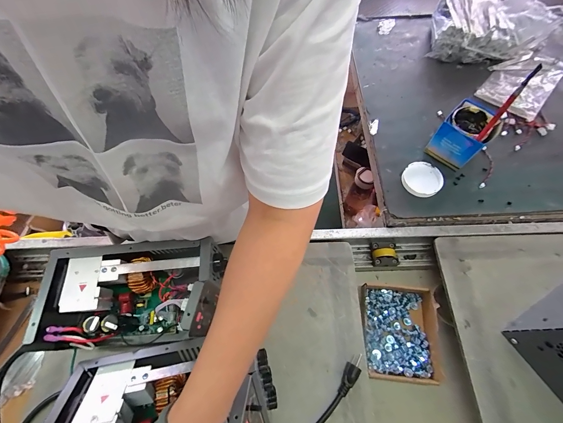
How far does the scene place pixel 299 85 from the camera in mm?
192

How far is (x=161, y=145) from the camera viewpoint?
9.24 inches

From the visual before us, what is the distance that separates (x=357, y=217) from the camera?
981mm

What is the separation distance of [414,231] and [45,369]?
75.7cm

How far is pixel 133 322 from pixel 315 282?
33.2cm

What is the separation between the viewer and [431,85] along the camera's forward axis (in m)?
0.761

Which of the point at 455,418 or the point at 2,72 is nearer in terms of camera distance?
the point at 2,72

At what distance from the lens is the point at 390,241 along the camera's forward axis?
595mm

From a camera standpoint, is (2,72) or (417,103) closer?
(2,72)

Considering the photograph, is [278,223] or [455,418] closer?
[278,223]

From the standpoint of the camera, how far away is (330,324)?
0.511m

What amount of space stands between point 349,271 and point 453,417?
0.324 meters

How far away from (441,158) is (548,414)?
0.499 metres

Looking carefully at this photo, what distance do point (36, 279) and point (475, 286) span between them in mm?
941

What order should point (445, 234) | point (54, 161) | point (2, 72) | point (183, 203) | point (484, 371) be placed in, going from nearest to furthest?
point (2, 72) → point (54, 161) → point (183, 203) → point (484, 371) → point (445, 234)

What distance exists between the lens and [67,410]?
335mm

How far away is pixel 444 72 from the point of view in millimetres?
770

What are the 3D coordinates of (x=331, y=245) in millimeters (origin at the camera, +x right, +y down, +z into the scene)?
(107, 73, 583)

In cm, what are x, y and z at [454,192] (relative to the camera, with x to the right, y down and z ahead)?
(39.6, -4.4, 61.9)

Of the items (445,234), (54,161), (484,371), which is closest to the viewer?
(54,161)

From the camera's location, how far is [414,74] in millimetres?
784

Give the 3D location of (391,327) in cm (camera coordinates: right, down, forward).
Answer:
(23.0, 24.2, 56.5)

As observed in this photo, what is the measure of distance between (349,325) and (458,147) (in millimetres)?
444
